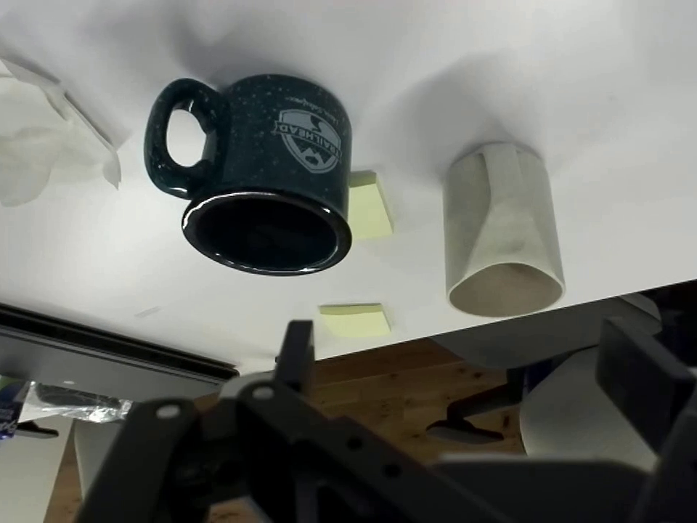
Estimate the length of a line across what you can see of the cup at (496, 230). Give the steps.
Real size ≈ 12.7 cm
Edges: (484, 146), (509, 316)
Apparent size = √((509 - 484)² + (316 - 146)²) = 172 px
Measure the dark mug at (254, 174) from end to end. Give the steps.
Real size ≈ 11.3 cm
Edges: (149, 174), (348, 174)
Apparent size = 348 - 149 = 199 px
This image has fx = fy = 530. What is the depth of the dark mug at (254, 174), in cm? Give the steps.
Distance = focal length · real size / apparent size = 530 · 11.3 / 199 = 30.1 cm
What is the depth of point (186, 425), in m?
0.103
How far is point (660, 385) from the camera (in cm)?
12.8
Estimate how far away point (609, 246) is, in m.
0.504
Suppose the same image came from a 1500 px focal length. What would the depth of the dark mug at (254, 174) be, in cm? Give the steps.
Distance = focal length · real size / apparent size = 1500 · 11.3 / 199 = 85.2 cm
